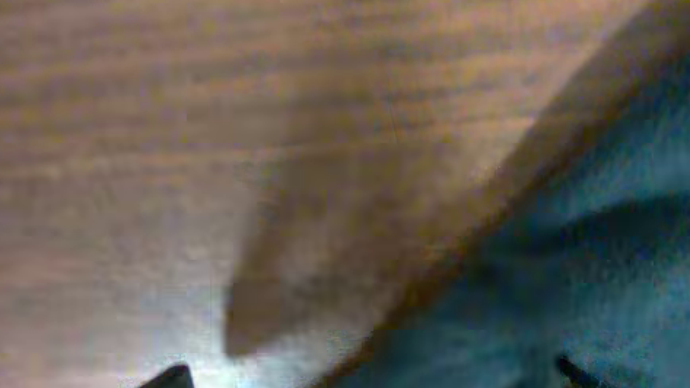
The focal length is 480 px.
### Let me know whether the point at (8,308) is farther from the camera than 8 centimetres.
yes

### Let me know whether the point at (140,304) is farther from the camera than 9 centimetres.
yes

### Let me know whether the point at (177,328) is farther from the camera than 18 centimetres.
no

